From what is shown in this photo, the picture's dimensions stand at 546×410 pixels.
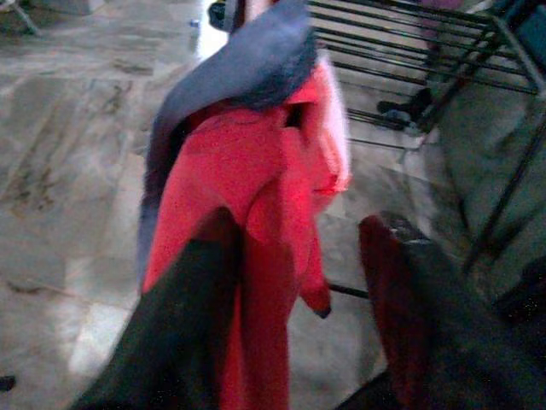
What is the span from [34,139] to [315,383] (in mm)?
989

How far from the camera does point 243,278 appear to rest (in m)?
0.09

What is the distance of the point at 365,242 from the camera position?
10.1 centimetres

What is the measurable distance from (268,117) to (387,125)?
3.780 ft

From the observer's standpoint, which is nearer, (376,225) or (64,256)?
(376,225)

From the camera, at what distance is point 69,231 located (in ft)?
2.68

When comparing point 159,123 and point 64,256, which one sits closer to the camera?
point 159,123

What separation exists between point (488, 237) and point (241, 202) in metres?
0.76

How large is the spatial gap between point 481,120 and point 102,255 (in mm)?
979

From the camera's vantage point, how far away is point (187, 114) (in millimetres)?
118

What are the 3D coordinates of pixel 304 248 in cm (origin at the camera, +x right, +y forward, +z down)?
(0.8, 8.7, 1.2)

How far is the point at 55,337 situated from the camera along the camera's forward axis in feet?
2.19

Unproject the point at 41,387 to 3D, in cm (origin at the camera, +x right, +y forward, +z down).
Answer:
(-41.6, 61.6, 33.3)

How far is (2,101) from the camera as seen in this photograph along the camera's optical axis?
1.06 meters

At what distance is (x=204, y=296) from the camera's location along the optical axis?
0.201 ft

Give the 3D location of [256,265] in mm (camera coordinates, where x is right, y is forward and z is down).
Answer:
(-4, 86, 16)

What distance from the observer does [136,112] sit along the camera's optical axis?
110.0 cm

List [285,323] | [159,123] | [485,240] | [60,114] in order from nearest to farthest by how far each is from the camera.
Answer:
[285,323], [159,123], [485,240], [60,114]

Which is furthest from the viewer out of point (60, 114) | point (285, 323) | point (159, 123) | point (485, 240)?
point (60, 114)

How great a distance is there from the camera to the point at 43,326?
0.68 meters

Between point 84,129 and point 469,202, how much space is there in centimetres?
112.2

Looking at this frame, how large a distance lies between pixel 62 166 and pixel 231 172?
1.01 metres

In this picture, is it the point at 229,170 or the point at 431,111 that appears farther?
the point at 431,111
